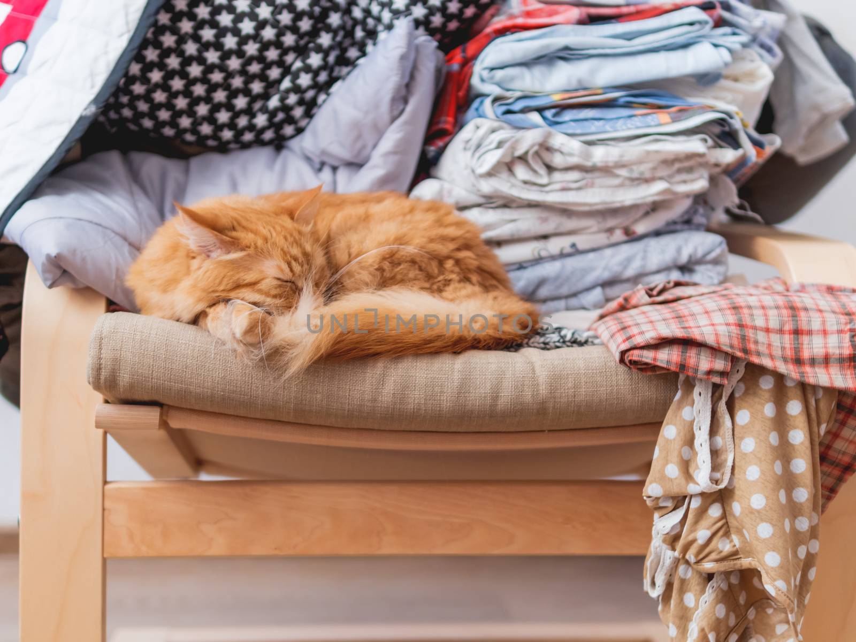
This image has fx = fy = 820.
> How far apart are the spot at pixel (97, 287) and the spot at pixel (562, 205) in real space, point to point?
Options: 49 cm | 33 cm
49 cm
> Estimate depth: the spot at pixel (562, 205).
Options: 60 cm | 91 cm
91 cm
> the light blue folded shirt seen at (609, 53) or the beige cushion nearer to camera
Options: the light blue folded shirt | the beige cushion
the beige cushion
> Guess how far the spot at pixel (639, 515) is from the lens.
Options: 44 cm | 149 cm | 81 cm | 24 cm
81 cm
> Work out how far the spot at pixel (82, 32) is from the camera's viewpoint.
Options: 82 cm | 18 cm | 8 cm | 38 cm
82 cm
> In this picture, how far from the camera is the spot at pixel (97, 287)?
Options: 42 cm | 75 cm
75 cm
